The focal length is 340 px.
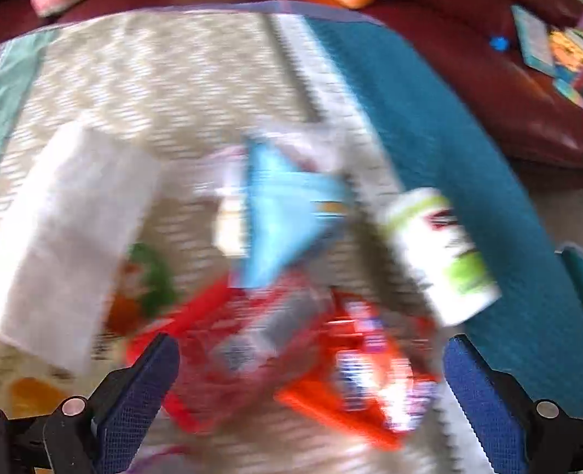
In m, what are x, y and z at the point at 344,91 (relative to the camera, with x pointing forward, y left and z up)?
(0.333, -0.054, 0.155)

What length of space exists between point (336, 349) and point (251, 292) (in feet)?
0.178

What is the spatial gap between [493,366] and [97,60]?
475mm

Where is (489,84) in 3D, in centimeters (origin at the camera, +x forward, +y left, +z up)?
(64.2, -46.4, 36.9)

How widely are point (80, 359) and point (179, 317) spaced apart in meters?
0.056

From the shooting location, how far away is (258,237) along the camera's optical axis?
0.143m

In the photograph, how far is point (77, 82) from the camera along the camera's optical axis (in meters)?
0.264

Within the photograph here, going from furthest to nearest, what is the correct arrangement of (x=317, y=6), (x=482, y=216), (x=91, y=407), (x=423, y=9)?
(x=423, y=9) > (x=317, y=6) > (x=482, y=216) > (x=91, y=407)

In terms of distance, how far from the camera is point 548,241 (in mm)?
307

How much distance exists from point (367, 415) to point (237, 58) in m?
0.347

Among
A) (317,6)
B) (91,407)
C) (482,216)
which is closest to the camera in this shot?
(91,407)

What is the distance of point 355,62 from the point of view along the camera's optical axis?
374 millimetres

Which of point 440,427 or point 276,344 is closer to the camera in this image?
point 276,344

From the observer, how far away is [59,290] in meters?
0.133

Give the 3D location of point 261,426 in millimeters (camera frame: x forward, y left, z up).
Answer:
(165, 18, -104)

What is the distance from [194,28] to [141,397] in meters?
0.408

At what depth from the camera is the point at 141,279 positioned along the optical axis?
0.565 ft

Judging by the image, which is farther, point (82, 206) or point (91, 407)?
point (82, 206)

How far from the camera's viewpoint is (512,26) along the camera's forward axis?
0.937m

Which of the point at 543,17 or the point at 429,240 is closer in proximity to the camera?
the point at 429,240

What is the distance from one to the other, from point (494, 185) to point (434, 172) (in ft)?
0.299

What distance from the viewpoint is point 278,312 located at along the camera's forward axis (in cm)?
14.9

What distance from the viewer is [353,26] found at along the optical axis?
44.2 cm
